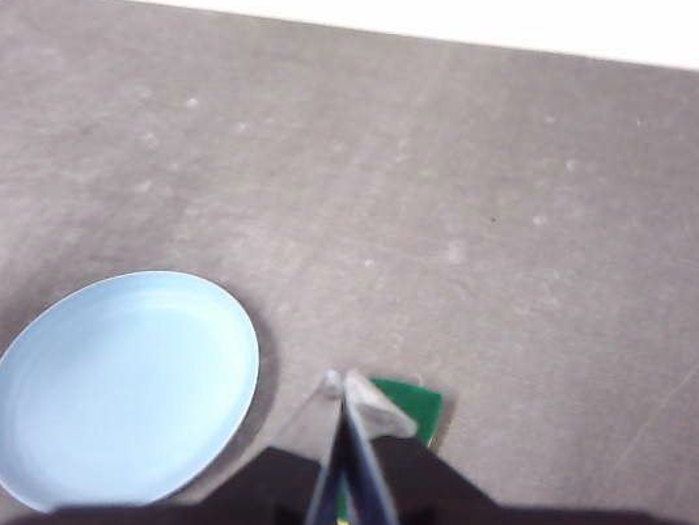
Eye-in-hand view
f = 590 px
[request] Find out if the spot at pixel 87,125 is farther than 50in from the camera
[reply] no
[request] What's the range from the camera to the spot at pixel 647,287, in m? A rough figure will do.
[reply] 0.48m
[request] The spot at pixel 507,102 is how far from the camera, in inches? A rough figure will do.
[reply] 26in
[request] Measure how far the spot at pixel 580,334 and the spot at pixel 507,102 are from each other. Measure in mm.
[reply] 306mm
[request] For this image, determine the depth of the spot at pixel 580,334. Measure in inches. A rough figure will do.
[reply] 18in
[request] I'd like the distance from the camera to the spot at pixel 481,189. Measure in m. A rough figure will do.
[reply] 0.57m
